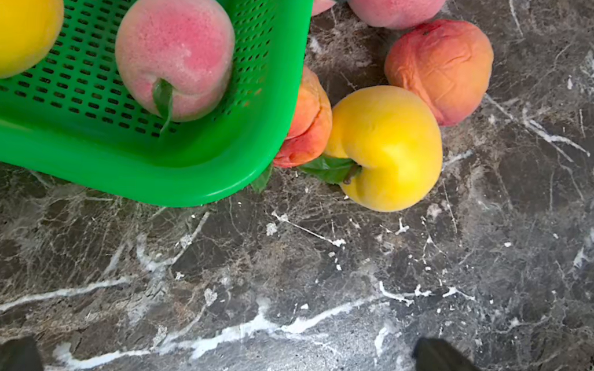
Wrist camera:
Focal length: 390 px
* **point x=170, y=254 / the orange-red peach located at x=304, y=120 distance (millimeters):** 125
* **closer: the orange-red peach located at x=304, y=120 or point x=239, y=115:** point x=239, y=115
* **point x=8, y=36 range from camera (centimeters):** 17.5
